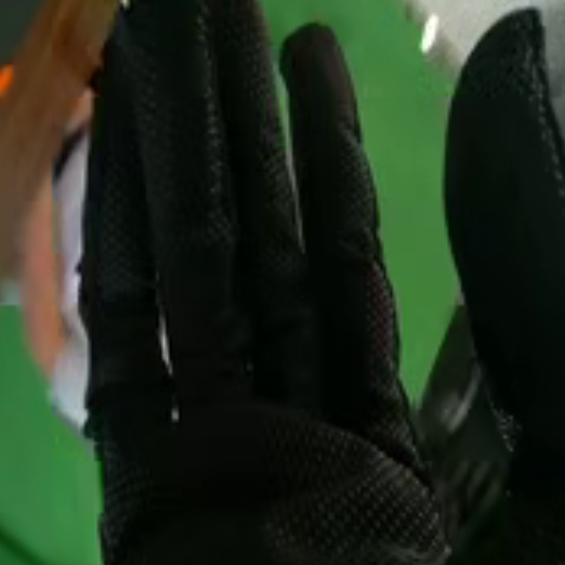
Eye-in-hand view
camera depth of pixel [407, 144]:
57.0 in
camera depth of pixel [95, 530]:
48.3 in
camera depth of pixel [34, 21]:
10.7 in
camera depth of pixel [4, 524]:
46.8 in
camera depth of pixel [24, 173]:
13.1 in
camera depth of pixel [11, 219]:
13.5 in
